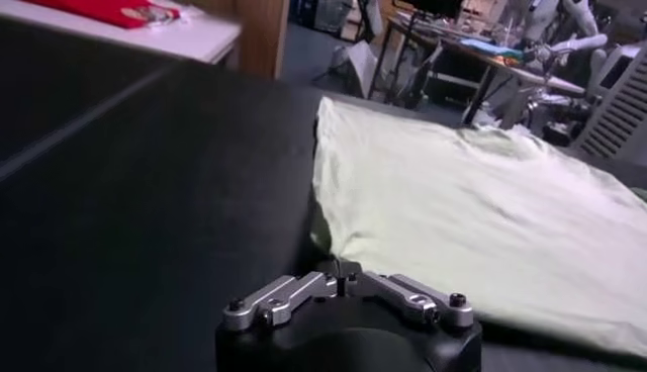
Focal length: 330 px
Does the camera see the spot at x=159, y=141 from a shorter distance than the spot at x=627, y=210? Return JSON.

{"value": true}

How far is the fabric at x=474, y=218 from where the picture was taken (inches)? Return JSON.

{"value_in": 14.9}

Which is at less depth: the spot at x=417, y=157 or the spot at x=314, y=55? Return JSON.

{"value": "spot at x=417, y=157"}

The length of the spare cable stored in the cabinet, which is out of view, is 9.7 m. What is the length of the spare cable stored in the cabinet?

The spare cable is 9.7 m long.

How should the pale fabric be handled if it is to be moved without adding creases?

It should be grasped securely by its edge and moved slowly, keeping the material spread out.

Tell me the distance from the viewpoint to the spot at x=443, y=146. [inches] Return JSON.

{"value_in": 21.1}

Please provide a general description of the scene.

A gripper with metallic linkages is positioned at the edge of a pale, slightly wrinkled piece of fabric lying on a dark surface. A red item rests on a white surface at the upper left. The background contains a cluttered workspace with a table and pale mechanical equipment.

